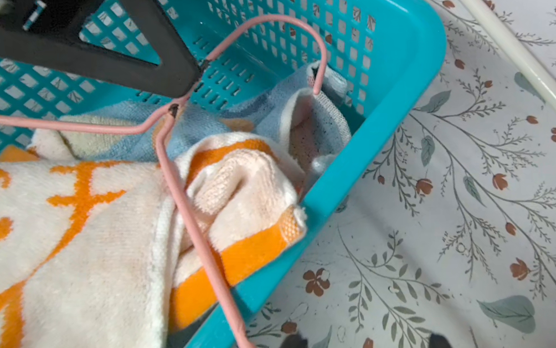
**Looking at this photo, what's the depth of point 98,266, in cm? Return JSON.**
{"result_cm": 16.9}

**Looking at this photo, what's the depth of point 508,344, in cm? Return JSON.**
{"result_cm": 20.1}

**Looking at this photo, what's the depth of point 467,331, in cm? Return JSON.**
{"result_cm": 21.0}

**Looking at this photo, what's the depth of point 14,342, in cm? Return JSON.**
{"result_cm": 17.3}

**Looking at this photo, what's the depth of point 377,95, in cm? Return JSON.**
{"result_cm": 23.2}

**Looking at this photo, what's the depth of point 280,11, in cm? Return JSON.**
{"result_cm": 26.0}

